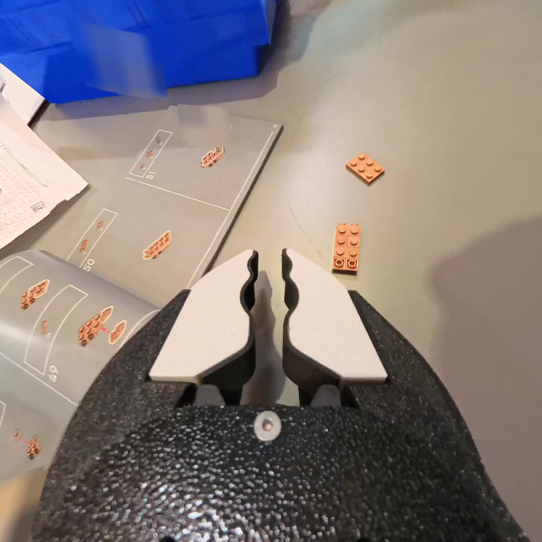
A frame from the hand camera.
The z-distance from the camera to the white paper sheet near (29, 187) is 22.7 centimeters.
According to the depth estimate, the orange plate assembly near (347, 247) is 15.2 centimeters from the camera.
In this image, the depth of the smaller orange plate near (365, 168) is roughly 17.1 centimeters.
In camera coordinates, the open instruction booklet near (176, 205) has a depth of 19.2 centimeters.
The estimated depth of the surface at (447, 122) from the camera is 17.3 centimeters.
